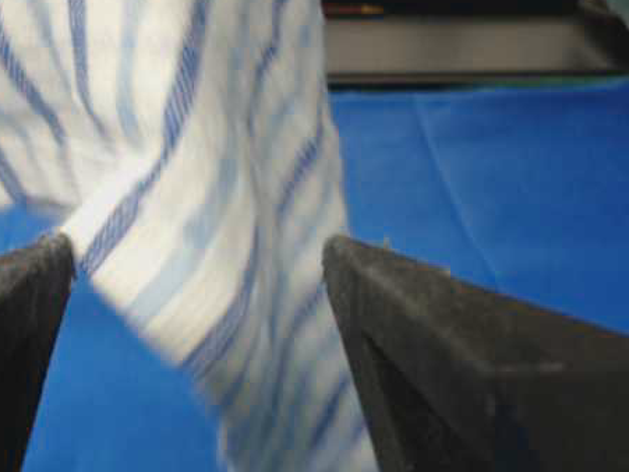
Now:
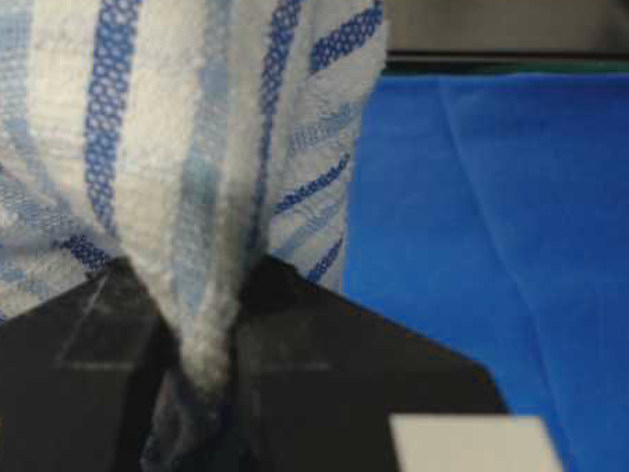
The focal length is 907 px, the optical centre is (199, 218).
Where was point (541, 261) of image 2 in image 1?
[507, 240]
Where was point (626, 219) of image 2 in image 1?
[582, 205]
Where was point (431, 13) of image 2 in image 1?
[409, 44]
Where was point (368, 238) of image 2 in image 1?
[355, 224]
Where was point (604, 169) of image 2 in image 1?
[562, 165]
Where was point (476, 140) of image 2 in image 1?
[449, 144]
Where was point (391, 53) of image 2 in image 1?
[372, 76]
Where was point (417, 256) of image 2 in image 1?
[398, 238]
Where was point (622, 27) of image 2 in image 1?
[580, 52]
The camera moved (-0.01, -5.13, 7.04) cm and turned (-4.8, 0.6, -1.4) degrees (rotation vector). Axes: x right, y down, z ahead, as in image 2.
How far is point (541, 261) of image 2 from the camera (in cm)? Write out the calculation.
Match in image 1: (507, 240)
Lens distortion: small
With the camera's turn undone = (507, 240) rotated by (4.8, -0.6, 1.4) degrees = (497, 171)
Disparity in y = 171 - 261 = -90 px
Pixels from centre = 171 - 218 = -47 px
Depth = (focal length · move down - pixels from centre · move ahead) / disparity = (907 · (-5.13) - (-47) · 7.04) / (-90) = (-4652.91 - (-330.88)) / (-90) = -4322.03 / (-90) = 48.0 cm
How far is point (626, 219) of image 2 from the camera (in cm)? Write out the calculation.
Match in image 1: (582, 205)
Lens distortion: small
With the camera's turn undone = (582, 205) rotated by (4.8, -0.6, 1.4) degrees = (574, 138)
Disparity in y = 138 - 219 = -81 px
Pixels from centre = 138 - 218 = -80 px
Depth = (focal length · move down - pixels from centre · move ahead) / disparity = (907 · (-5.13) - (-80) · 7.04) / (-81) = (-4652.91 - (-563.2)) / (-81) = -4089.71 / (-81) = 50.5 cm
